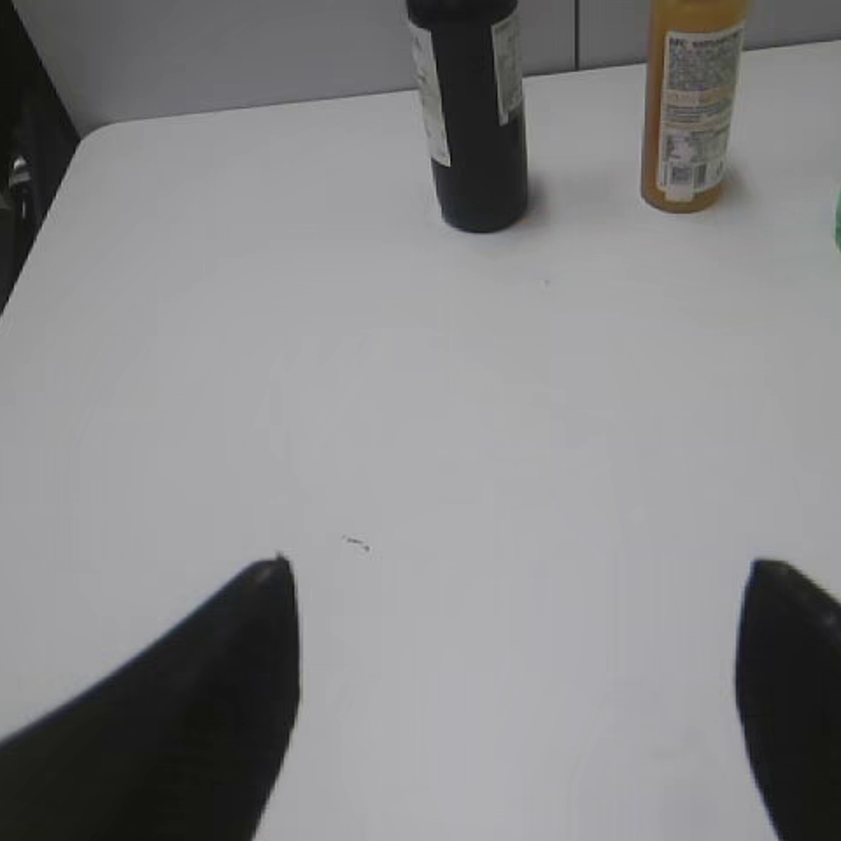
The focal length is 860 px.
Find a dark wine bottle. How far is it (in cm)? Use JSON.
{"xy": [465, 39], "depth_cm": 45.0}
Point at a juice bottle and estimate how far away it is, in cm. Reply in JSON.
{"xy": [694, 34], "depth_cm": 44.9}
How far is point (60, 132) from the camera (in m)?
0.67
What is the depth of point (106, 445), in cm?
43.8
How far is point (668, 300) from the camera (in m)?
0.48
